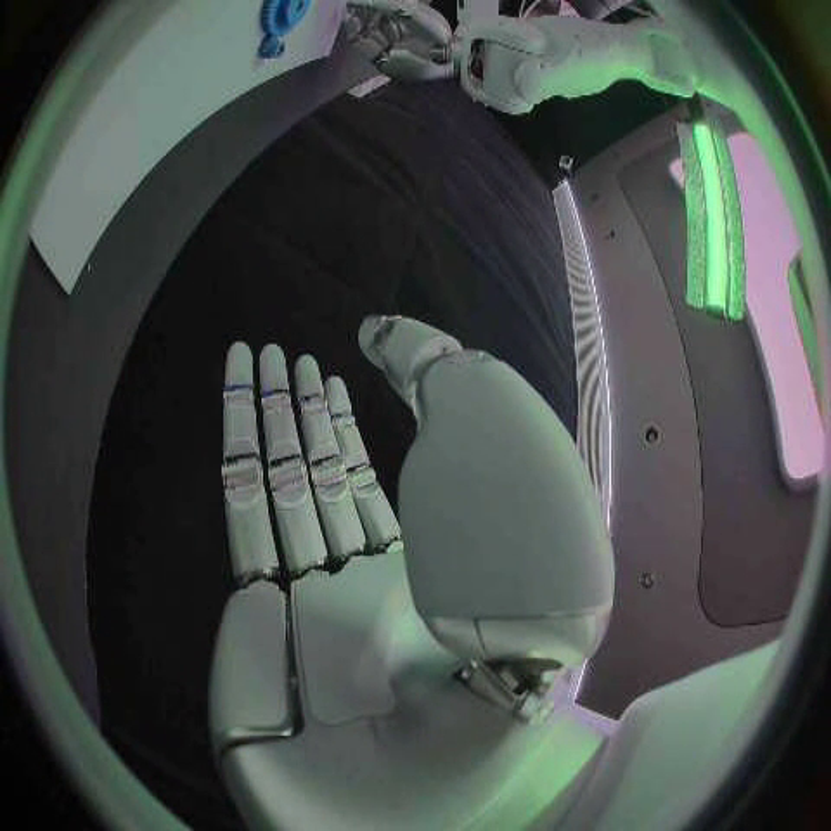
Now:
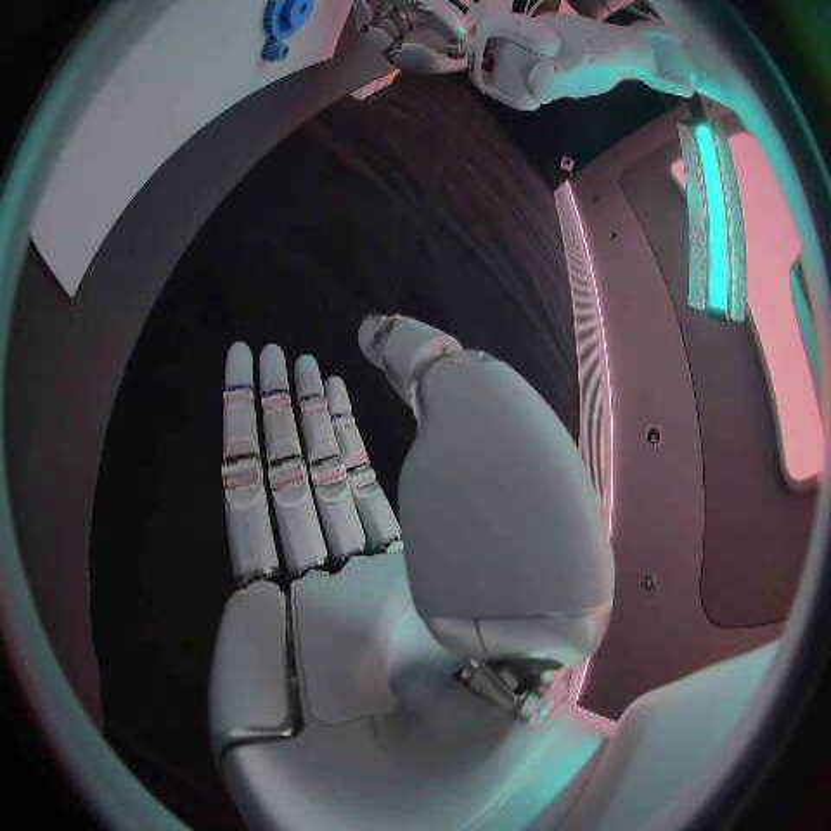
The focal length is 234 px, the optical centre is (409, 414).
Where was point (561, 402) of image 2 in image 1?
[561, 402]
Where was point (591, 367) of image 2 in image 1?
[589, 366]
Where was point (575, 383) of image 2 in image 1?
[574, 382]
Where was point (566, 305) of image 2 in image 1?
[565, 304]
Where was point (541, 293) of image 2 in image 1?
[539, 292]
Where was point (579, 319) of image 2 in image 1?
[577, 318]
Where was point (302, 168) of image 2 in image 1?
[300, 168]
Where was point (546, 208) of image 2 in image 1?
[544, 207]
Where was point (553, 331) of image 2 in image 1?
[551, 330]
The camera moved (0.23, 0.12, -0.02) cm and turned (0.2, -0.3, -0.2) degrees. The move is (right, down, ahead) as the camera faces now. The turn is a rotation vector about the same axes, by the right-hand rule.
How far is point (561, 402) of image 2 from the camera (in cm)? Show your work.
Match in image 1: (561, 402)
Lens distortion: too large to triangulate
Depth ≈ 122.4 cm
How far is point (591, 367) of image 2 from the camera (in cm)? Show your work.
Match in image 1: (589, 366)
Lens distortion: too large to triangulate
Depth ≈ 134.6 cm
